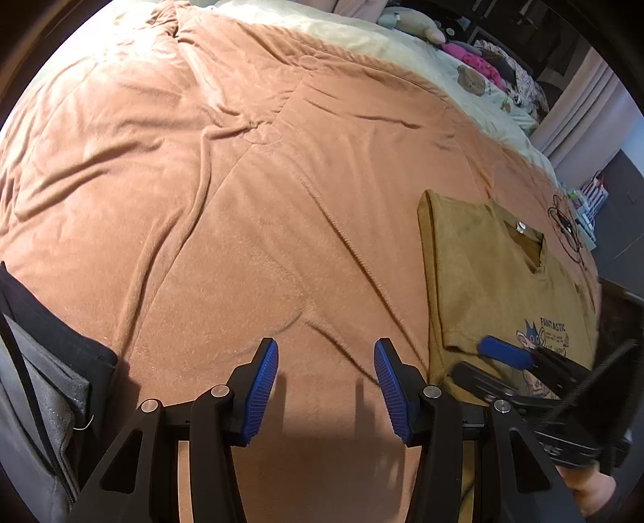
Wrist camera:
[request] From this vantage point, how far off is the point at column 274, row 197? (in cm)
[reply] 22.4 cm
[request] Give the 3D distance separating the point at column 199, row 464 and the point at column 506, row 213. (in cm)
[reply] 50.8 cm
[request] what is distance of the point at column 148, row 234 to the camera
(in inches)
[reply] 6.7 in
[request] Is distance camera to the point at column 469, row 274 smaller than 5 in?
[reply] no
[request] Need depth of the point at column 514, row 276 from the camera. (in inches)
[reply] 11.0 in
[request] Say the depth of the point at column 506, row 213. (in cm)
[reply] 35.4 cm
